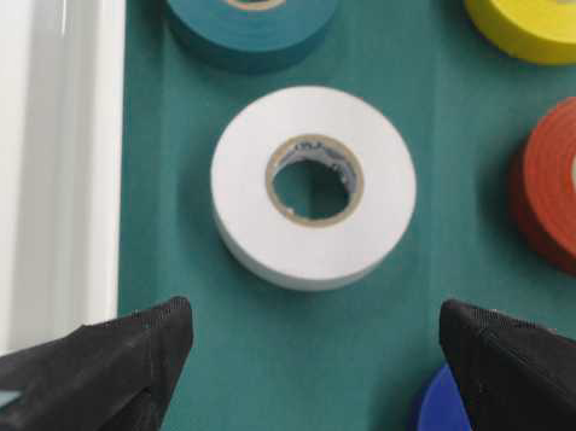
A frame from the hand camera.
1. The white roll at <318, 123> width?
0.074 m
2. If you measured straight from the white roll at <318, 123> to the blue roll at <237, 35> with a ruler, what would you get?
0.047 m
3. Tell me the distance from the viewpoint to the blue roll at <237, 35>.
0.294 m
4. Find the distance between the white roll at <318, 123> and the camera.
0.287 m
